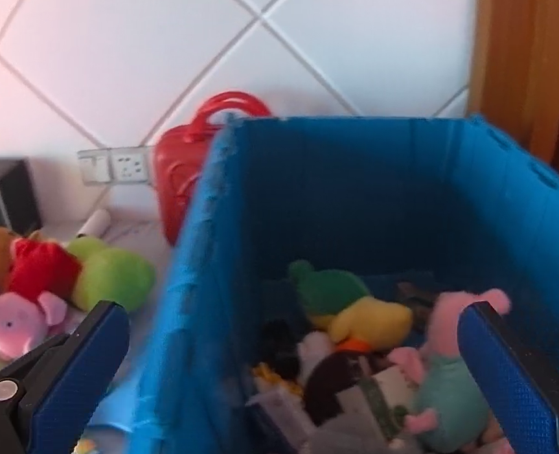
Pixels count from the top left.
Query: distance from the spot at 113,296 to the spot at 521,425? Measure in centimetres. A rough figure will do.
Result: 56cm
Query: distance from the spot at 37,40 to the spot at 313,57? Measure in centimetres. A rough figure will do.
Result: 56cm
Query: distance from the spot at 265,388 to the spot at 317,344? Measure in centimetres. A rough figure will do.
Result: 10cm
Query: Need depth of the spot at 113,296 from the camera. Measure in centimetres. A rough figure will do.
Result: 54cm
